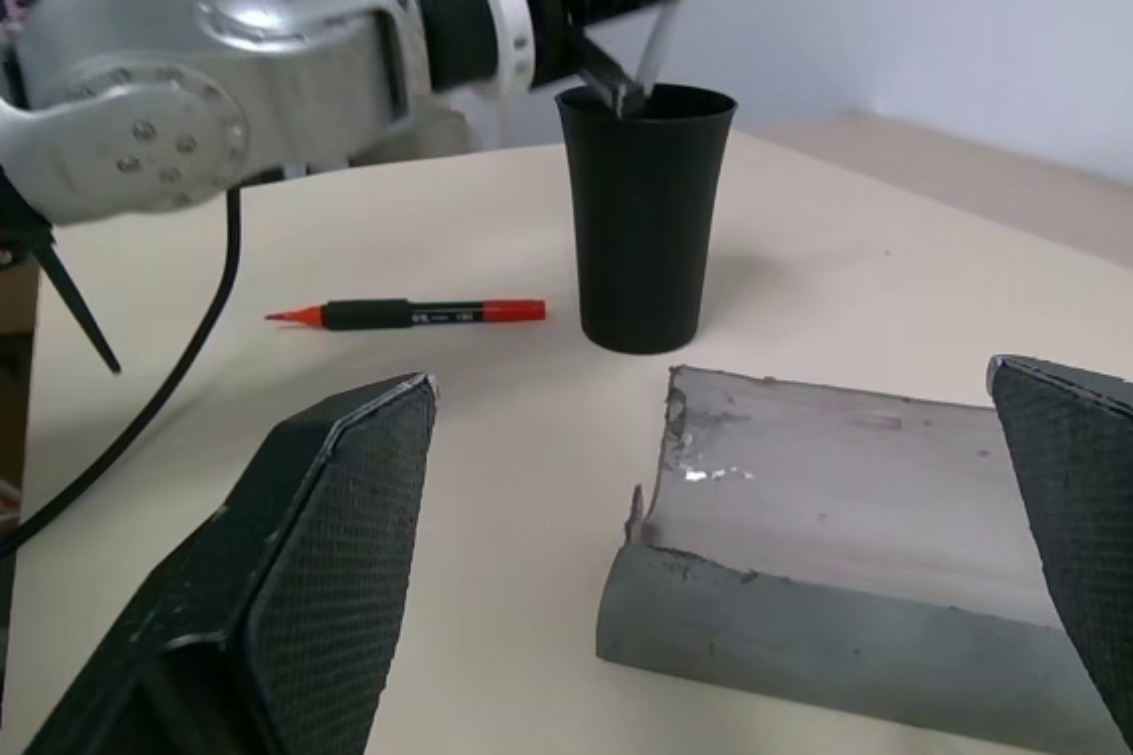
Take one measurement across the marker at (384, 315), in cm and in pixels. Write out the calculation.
True size: about 13.7 cm
Edge pixels: (270, 315), (544, 315)
Apparent size = 544 - 270 = 274 px
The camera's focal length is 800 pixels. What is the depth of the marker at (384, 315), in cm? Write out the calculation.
Distance from the camera = focal length * true size / apparent size = 800 * 13.7 / 274 = 40.0 cm
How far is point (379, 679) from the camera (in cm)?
7.9
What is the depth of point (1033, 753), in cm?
20.6
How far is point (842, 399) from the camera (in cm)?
28.6
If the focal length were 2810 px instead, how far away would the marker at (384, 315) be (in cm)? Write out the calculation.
Distance from the camera = focal length * true size / apparent size = 2810 * 13.7 / 274 = 140.5 cm
